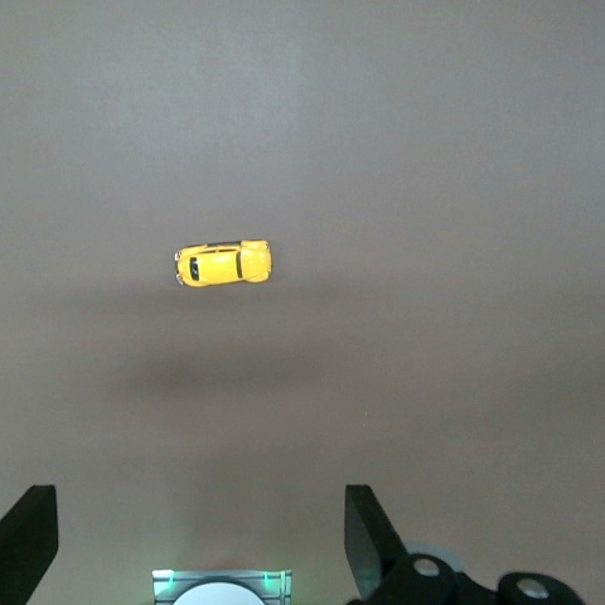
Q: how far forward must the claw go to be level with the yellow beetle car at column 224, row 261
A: approximately 37.9 cm
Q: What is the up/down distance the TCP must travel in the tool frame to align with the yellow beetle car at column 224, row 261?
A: up 8.0 cm
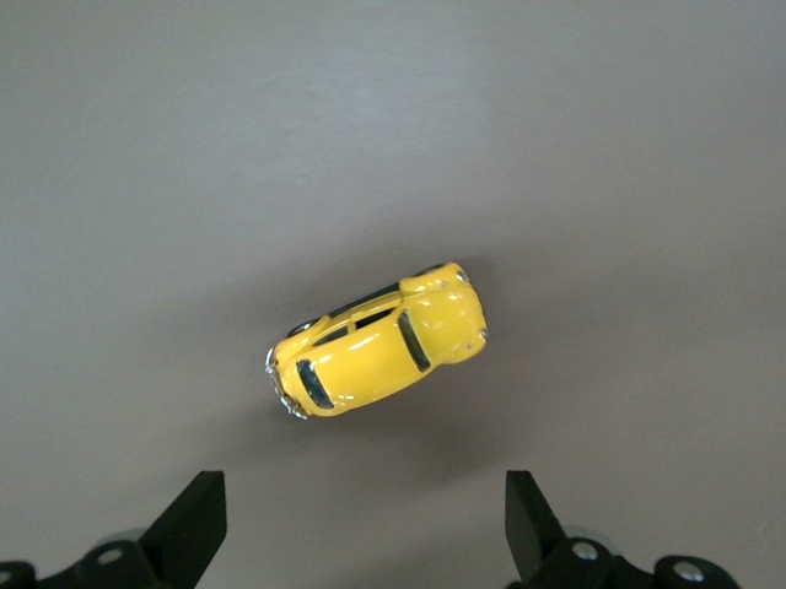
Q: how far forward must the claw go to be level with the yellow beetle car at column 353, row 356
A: approximately 5.1 cm
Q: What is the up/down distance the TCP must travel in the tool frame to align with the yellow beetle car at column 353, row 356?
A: up 3.3 cm
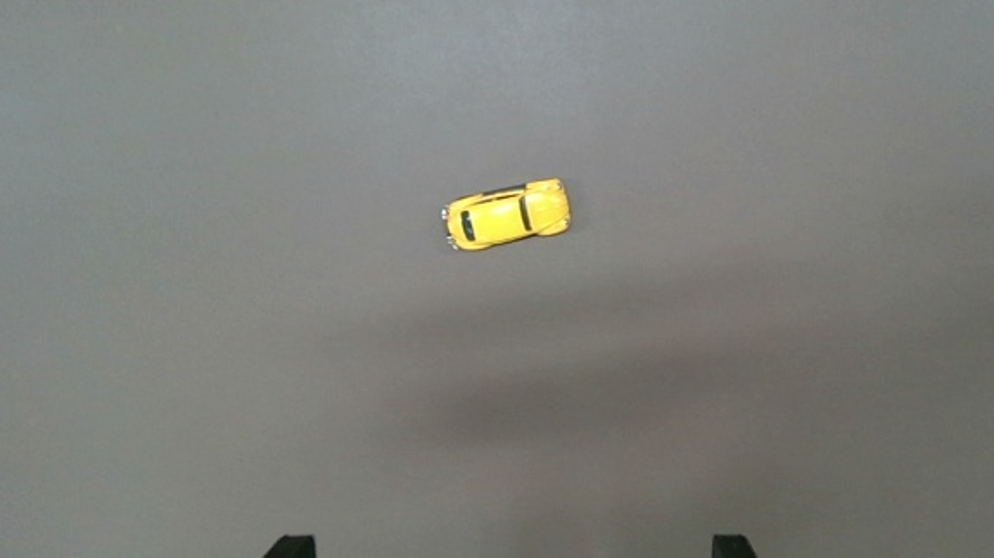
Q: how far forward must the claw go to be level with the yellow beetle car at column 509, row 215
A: approximately 40.9 cm
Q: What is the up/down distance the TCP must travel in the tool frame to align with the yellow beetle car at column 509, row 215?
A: up 9.2 cm
